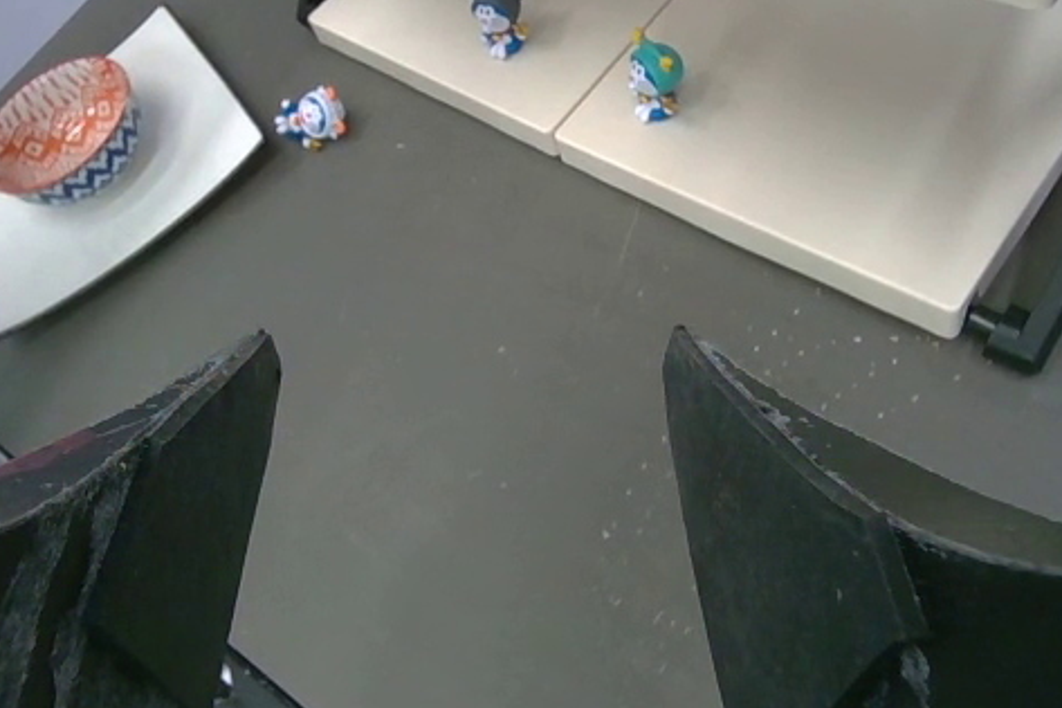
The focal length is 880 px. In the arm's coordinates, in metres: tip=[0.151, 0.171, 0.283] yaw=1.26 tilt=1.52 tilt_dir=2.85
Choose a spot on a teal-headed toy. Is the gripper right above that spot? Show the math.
Teal-headed toy: pixel (658, 68)
Going straight down, the gripper lands at: (675, 663)
Gap right in the picture ≈ 0.036 m
Gap up in the picture ≈ 0.265 m
Picture right, in the arm's axes = (cos(yaw), sin(yaw)) = (cos(1.26), sin(1.26)) = (0.306, 0.952)
Picture up, in the arm's axes = (-sin(yaw), cos(yaw)) = (-0.952, 0.306)
Move = gap right · picture right + gap up · picture up = 0.036 · (0.306, 0.952) + 0.265 · (-0.952, 0.306) = (-0.241, 0.115) m
Target = tip + move = (0.151, 0.171) + (-0.241, 0.115) = (-0.090, 0.286) m
Length of the move = √((-0.241)² + 0.115²) = 0.267 m
Lined up (within 0.02 m)? 0.267 ≥ 0.02, so no
